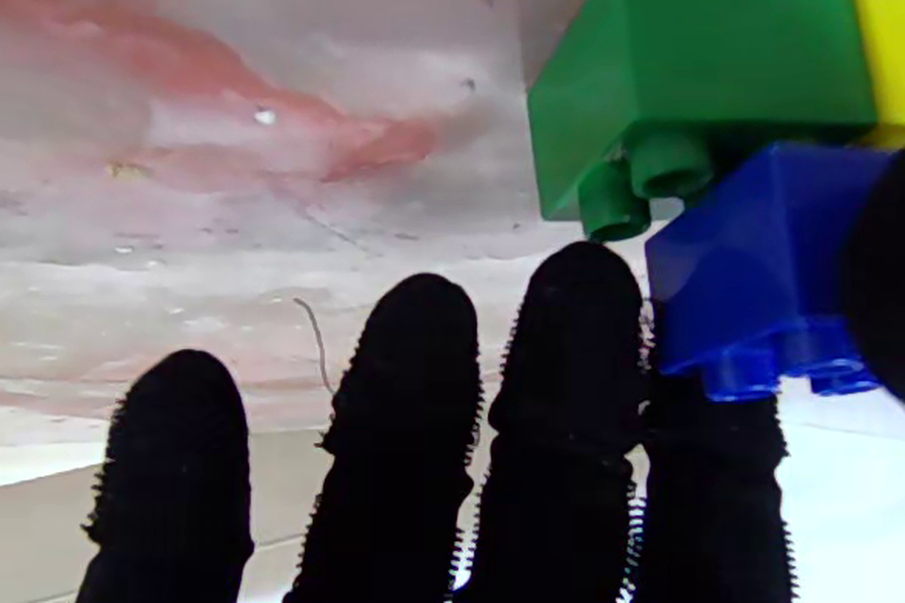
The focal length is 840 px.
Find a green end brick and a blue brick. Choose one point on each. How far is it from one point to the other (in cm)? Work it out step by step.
Green end brick: pixel (702, 69), depth ≈ 9.5 cm
Blue brick: pixel (744, 254), depth ≈ 9.6 cm
Difference in the image plane ≈ 2.1 cm
Depth difference = 9.6 - 9.5 = 0.1 cm
Total distance = sqrt(difference in the image plane^2 + depth difference^2) = sqrt(2.1^2 + 0.1^2) = 2.1 cm
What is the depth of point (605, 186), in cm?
10.5
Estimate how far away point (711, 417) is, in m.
0.120
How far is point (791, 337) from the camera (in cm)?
9.1
